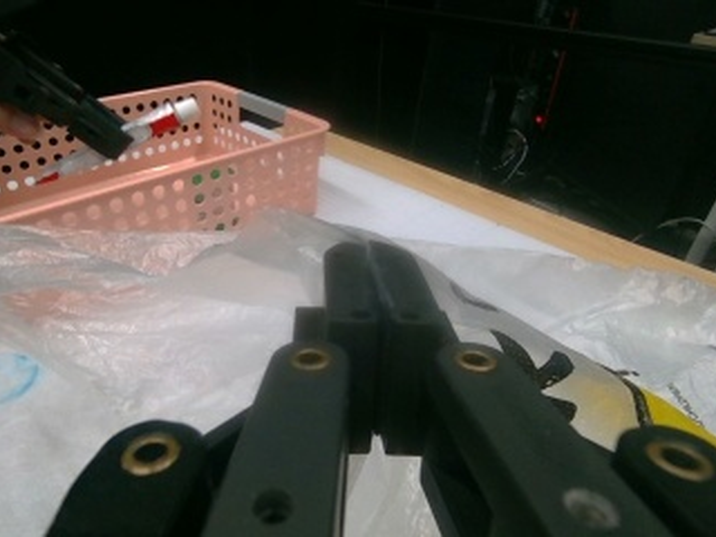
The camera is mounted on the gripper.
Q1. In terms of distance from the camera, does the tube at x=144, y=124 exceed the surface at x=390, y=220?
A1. No

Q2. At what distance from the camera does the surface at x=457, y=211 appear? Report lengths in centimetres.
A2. 46.8 cm

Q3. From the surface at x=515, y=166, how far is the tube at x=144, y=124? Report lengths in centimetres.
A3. 175.1 cm

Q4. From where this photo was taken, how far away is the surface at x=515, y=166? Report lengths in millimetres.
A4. 1909 mm

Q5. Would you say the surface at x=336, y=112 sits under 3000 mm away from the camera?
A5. Yes

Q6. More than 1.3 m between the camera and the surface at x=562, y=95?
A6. Yes

